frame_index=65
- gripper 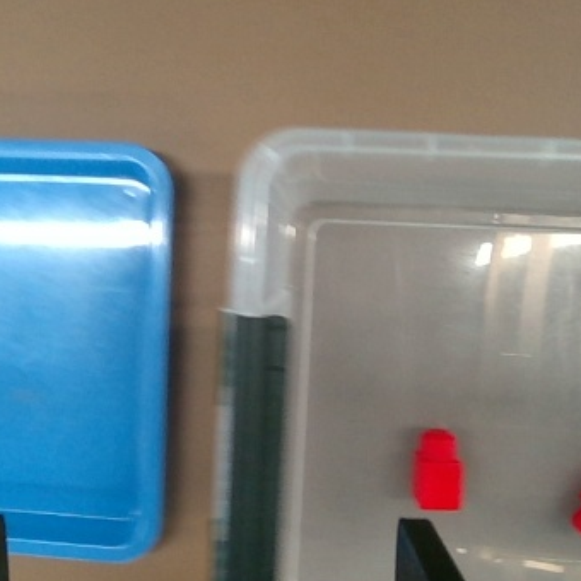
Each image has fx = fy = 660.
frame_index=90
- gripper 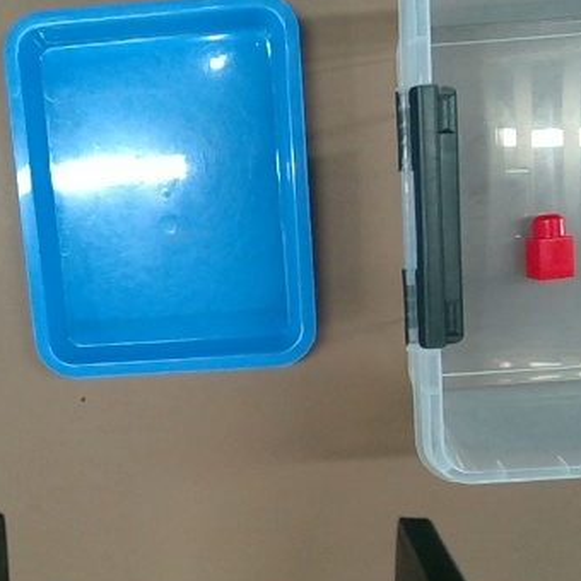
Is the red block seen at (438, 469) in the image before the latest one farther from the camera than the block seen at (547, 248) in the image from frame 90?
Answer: no
